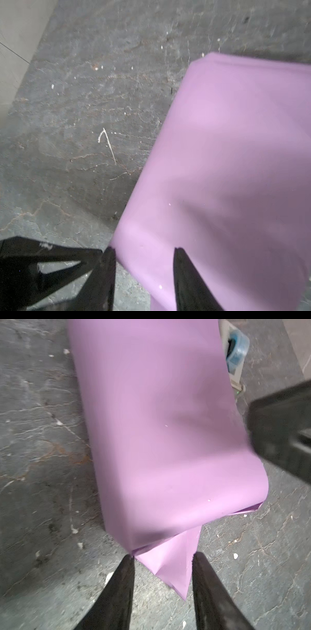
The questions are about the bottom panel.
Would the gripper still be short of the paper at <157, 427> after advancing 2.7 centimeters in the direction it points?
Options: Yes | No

Yes

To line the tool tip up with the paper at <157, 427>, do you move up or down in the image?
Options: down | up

up

